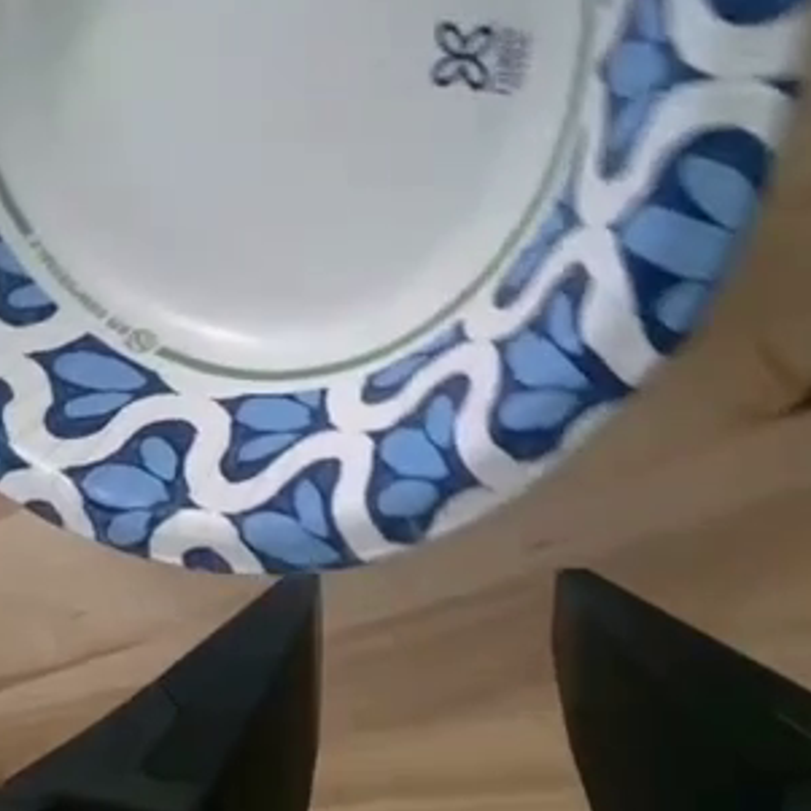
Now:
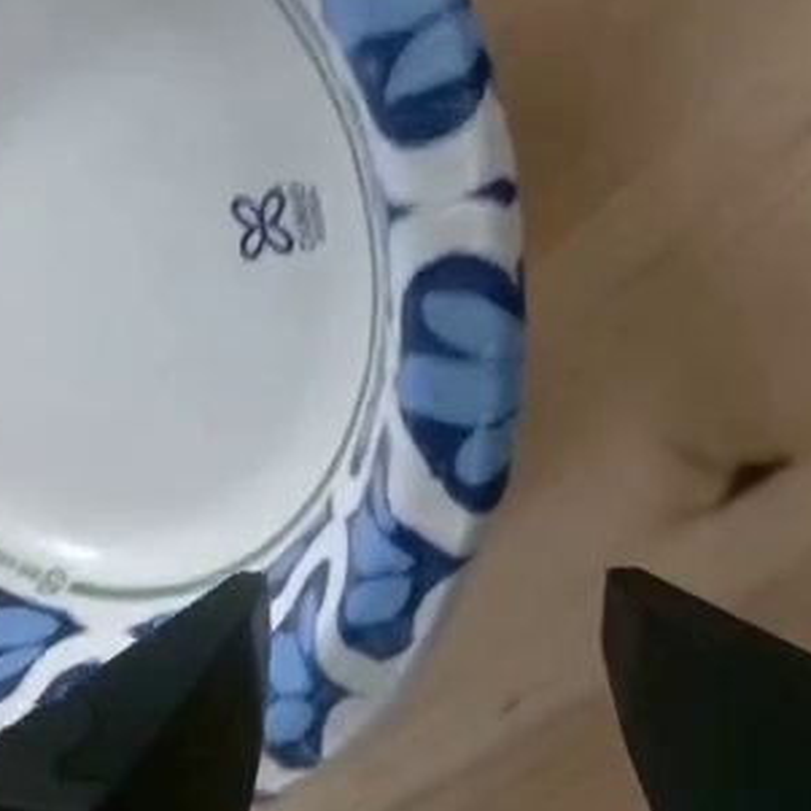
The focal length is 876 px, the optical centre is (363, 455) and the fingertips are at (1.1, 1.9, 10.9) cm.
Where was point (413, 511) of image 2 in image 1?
[607, 340]
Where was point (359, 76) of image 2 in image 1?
out of view
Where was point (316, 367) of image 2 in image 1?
[469, 207]
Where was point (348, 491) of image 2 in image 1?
[494, 318]
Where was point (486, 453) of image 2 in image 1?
[690, 308]
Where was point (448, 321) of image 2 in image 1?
[703, 185]
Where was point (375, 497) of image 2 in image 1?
[555, 324]
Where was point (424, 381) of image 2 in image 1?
[661, 232]
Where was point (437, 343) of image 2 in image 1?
[687, 202]
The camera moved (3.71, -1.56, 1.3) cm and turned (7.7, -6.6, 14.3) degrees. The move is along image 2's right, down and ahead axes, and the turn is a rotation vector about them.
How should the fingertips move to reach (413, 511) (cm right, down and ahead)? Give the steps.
Same point in image 1: (607, 340)
Lens distortion: small
With the camera's turn undone = (607, 340) rotated by (-7.7, 6.6, -14.3) degrees = (692, 385)
Disparity in x = 692 − 413 = 279 px
Pixels from centre = 692 − 363 = 329 px
Depth = (focal length × move right − pixels from centre × move ahead) ÷ disparity = (876 × 3.71 − 329 × 1.3) ÷ 279 = (3249.96 − 427.7) ÷ 279 = 2822.26 ÷ 279 = 10.1 cm
Right of the camera = (x − centre x) × depth ÷ focal length = (413 − 363) × 10.1 ÷ 876 = 0.6 cm
Down from the camera = (y − centre y) × depth ÷ focal length = (511 − 455) × 10.1 ÷ 876 = 0.6 cm
From the fingertips = (right, down, depth) − fingertips = (0.6, 0.6, 10.1) − (1.1, 1.9, 10.9) = (-0.5, -1.3, -0.8) cm
Between the fingers? maybe
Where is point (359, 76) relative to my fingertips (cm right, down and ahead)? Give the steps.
Same point in image 1: out of view, so can't triangulate
Depth by eye ≈ 9.0 cm
Right of the camera = (x − centre x) × depth ÷ focal length = (359 − 363) × 9.0 ÷ 876 = 0.0 cm
Down from the camera = (y − centre y) × depth ÷ focal length = (76 − 455) × 9.0 ÷ 876 = -3.9 cm
From the fingertips = (right, down, depth) − fingertips = (0.0, -3.9, 9.0) − (1.1, 1.9, 10.9) = (-1.1, -5.8, -1.9) cm
Between the fingers? no
